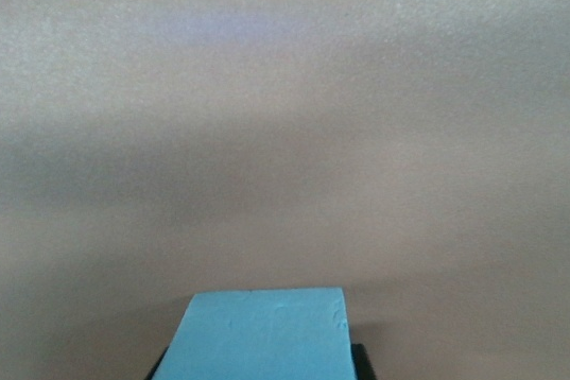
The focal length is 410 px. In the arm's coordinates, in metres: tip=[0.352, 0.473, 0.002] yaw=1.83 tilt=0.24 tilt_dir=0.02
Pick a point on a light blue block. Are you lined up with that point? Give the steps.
Light blue block: at (254, 352)
Spot straight below the gripper: (268, 345)
Offset right in the image ≈ 0.000 m
Offset up in the image ≈ 0.027 m
Image right, in the arm's axes = (cos(yaw), sin(yaw)) = (cos(1.83), sin(1.83)) = (-0.256, 0.967)
Image up, in the arm's axes = (-sin(yaw), cos(yaw)) = (-0.967, -0.256)
Move = offset right × image right + offset up × image up = 0.000 × (-0.256, 0.967) + 0.027 × (-0.967, -0.256) = (-0.026, -0.007) m
Goal = tip + move = (0.352, 0.473) + (-0.026, -0.007) = (0.326, 0.466) m
Distance to move = √((-0.026)² + (-0.007)²) = 0.027 m
Lined up (within 0.02 m)? 0.027 ≥ 0.02, so no
